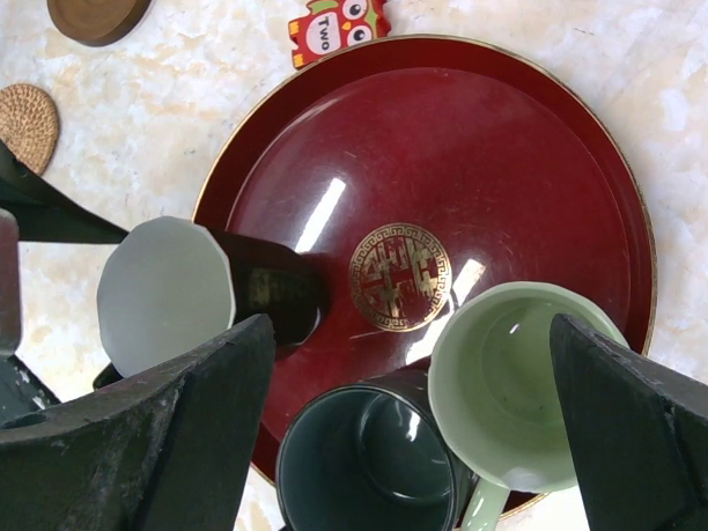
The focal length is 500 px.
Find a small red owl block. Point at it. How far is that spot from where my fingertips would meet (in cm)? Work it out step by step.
Where the fingertips would meet: at (411, 326), depth ~ 14.9 cm
Small red owl block: at (344, 22), depth ~ 33.8 cm
Ahead = object depth - fingertip depth = 33.8 - 14.9 = 18.9 cm
Right of the fingertips ~ -5.1 cm
Down from the fingertips ~ -17.9 cm
Straight-line distance = sqrt(ahead**2 + right**2 + down**2) = sqrt(18.9**2 + (-5.1)**2 + (-17.9)**2) = 26.5 cm
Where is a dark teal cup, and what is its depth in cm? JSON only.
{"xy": [371, 476], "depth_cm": 30.8}
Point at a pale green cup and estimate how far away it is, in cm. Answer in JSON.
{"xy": [504, 333], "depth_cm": 29.6}
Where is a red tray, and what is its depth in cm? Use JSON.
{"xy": [422, 163], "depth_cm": 32.8}
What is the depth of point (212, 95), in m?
0.39
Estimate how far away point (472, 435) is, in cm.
22.7
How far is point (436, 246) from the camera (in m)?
0.32
